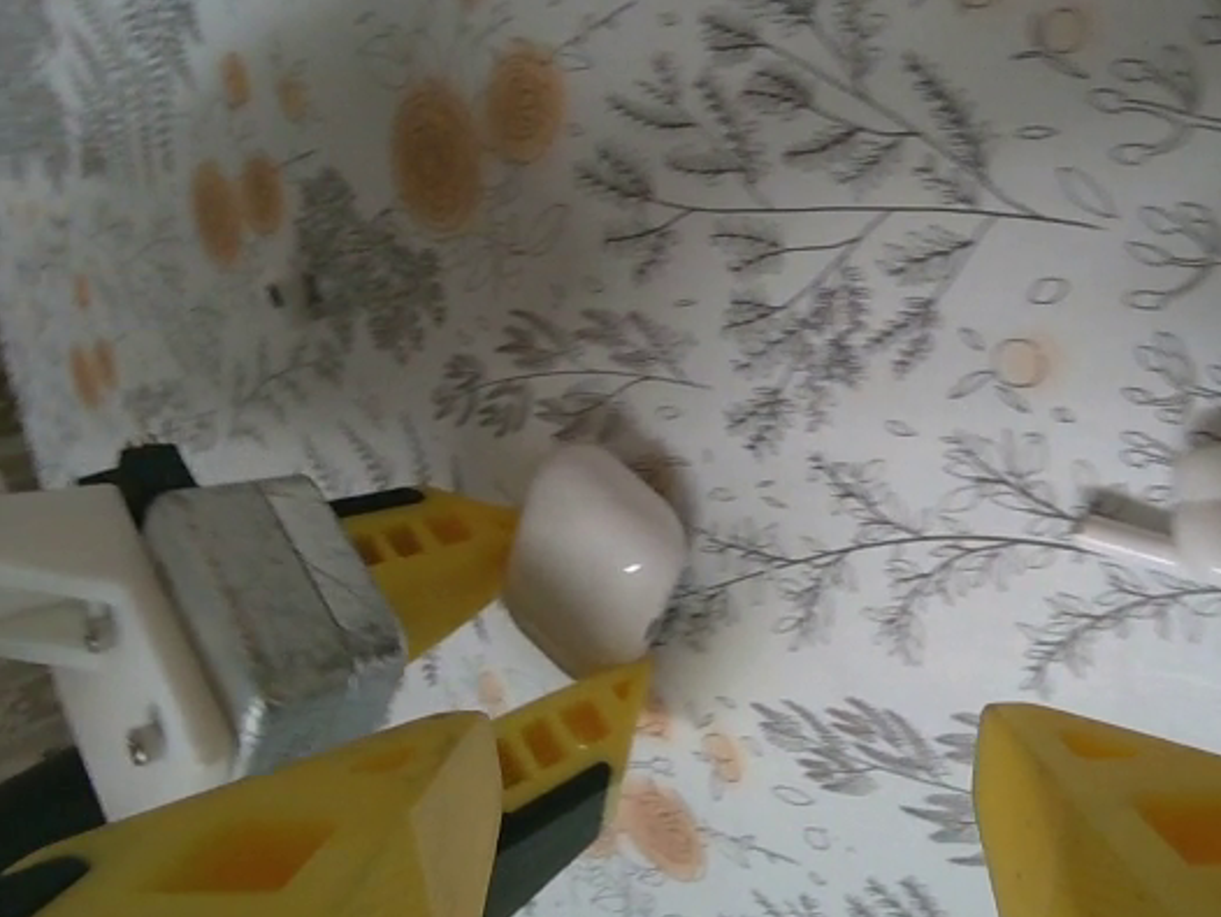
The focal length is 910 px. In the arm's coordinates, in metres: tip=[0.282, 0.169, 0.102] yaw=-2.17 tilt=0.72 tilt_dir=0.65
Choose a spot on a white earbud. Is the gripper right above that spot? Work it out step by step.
White earbud: at (1208, 516)
Going straight down, the gripper lands at: (1056, 508)
Offset right in the picture: about 0.027 m
Offset up in the picture: about 0.009 m
Picture right, in the arm's axes = (cos(yaw), sin(yaw)) = (cos(-2.17), sin(-2.17)) = (-0.564, -0.826)
Picture up, in the arm's axes = (-sin(yaw), cos(yaw)) = (0.826, -0.564)
Move = offset right * picture right + offset up * picture up = 0.027 * (-0.564, -0.826) + 0.009 * (0.826, -0.564) = (-0.008, -0.027) m
New position = tip + move = (0.282, 0.169) + (-0.008, -0.027) = (0.274, 0.142) m
Length of the move = sqrt((-0.008)^2 + (-0.027)^2) = 0.028 m
Lined up (within 0.02 m)? 0.028 >= 0.02, so no
